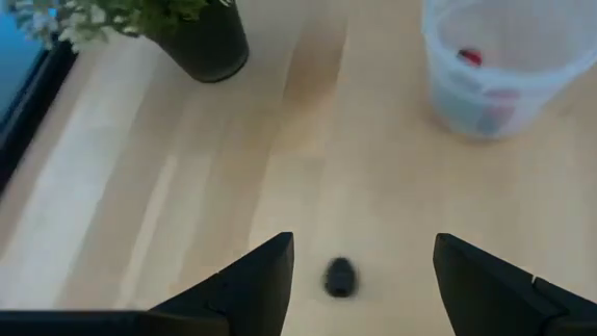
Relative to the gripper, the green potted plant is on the left.
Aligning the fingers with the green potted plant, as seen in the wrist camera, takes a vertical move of 0.079 m up.
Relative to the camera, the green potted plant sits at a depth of 0.189 m.
